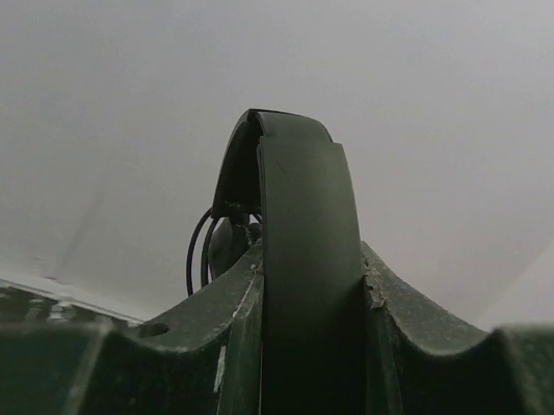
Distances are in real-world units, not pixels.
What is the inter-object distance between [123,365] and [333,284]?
0.070 metres

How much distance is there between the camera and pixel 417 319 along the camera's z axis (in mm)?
84

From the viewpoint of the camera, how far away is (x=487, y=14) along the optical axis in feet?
2.122

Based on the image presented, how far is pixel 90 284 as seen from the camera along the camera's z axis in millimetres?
746

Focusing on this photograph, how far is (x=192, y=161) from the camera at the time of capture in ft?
2.230

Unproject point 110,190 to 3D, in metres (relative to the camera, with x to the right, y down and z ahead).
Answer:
(-0.239, -0.025, 0.678)

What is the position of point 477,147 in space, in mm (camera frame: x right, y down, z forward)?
(351, -104, 752)

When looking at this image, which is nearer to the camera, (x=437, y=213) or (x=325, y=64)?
(x=325, y=64)

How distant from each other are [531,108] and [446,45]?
8.30 inches

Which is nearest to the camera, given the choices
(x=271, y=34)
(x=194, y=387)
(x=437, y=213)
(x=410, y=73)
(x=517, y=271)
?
(x=194, y=387)

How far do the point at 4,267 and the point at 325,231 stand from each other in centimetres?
71.6

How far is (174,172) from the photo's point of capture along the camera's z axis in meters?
0.683

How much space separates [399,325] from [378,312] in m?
0.013

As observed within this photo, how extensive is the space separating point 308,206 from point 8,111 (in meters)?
0.611

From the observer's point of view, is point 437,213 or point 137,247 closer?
point 137,247

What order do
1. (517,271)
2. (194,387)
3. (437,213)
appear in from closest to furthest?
(194,387) < (437,213) < (517,271)

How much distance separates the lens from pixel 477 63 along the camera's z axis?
0.681 m

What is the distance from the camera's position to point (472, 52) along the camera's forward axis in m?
0.671

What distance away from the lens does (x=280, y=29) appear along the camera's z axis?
0.612 m

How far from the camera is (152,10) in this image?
575 mm

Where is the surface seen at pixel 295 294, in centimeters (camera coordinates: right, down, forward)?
(0.5, 2.0, 10.5)

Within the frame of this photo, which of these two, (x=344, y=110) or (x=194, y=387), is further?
(x=344, y=110)

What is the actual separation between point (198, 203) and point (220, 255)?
50.7 cm
